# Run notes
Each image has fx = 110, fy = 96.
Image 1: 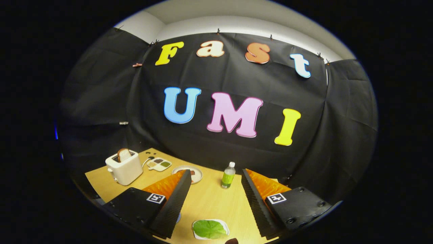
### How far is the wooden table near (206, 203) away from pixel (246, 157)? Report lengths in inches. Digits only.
19.5

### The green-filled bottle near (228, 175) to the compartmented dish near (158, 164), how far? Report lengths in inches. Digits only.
19.9

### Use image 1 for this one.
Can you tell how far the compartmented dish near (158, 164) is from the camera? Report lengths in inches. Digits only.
26.8

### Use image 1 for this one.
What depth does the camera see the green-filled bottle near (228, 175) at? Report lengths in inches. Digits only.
21.8

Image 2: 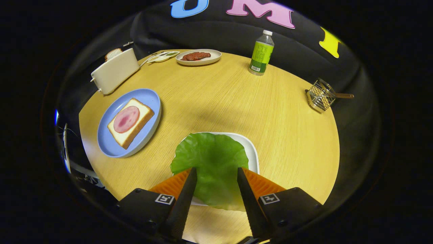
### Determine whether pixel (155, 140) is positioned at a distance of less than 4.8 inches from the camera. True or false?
false

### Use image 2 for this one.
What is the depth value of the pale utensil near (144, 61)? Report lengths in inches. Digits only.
16.5

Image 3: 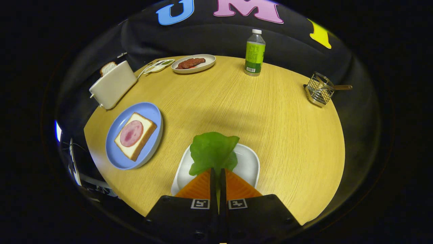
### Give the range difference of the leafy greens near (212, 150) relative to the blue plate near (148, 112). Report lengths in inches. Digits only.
-3.6

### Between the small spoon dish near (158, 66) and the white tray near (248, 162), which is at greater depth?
small spoon dish

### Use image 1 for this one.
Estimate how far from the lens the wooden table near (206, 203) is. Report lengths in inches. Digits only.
17.1

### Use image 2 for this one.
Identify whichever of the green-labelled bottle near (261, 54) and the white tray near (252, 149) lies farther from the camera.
green-labelled bottle

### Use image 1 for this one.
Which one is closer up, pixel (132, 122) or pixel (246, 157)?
pixel (246, 157)

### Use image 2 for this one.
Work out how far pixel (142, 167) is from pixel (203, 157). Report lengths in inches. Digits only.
5.1

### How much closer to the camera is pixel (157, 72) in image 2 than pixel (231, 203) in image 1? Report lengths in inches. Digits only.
3.9

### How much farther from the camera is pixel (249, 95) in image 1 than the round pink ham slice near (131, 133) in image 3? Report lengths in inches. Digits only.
20.9

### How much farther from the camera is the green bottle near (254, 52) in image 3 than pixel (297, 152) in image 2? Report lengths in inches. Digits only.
3.1

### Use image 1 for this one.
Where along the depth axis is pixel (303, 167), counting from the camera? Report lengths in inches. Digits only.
28.4

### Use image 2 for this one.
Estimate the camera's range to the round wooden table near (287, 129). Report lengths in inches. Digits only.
9.1

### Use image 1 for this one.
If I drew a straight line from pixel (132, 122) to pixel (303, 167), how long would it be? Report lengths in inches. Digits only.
70.7

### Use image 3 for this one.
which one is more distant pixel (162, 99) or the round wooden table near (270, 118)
pixel (162, 99)

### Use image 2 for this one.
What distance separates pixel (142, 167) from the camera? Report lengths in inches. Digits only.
6.4

